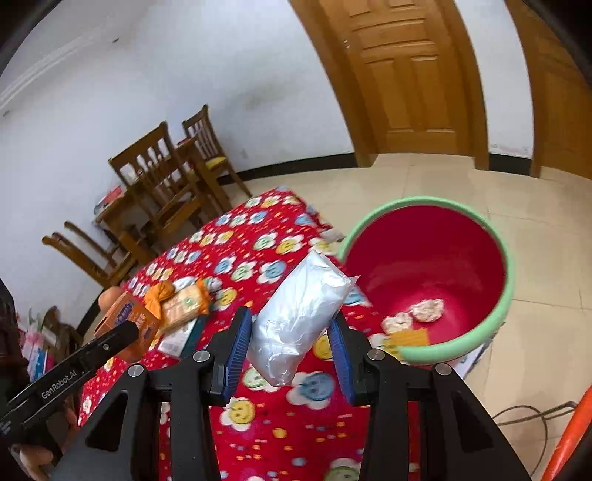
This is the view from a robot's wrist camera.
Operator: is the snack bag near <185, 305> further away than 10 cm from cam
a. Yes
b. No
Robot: a. Yes
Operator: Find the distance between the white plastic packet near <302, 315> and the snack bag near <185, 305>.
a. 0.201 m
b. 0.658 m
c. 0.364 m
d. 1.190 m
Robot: a. 0.201 m
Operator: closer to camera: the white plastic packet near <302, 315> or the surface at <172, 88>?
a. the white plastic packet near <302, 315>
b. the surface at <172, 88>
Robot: a. the white plastic packet near <302, 315>
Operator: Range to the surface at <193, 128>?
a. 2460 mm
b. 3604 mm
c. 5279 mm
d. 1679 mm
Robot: d. 1679 mm
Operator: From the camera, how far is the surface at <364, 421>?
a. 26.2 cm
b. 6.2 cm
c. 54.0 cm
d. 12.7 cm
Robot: d. 12.7 cm
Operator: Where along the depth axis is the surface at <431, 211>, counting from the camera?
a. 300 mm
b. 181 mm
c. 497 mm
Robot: a. 300 mm
